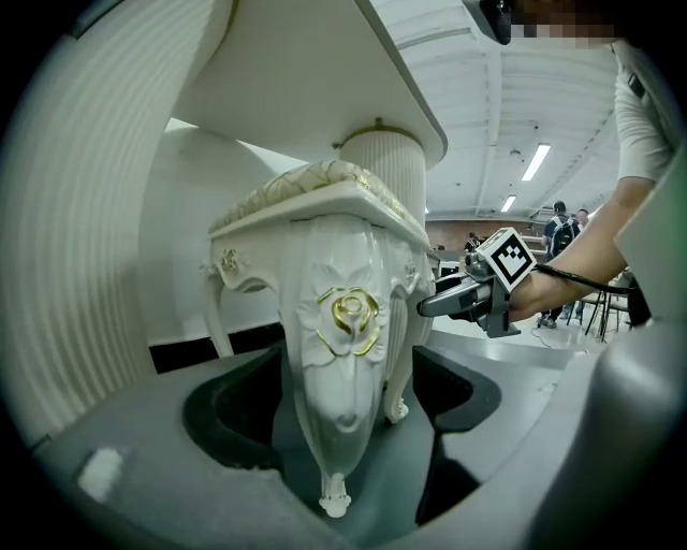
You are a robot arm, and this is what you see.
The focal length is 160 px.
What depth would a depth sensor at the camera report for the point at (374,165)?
Around 36.3 centimeters
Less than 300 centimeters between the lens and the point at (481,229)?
No
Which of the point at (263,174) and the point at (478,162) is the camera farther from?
The point at (478,162)
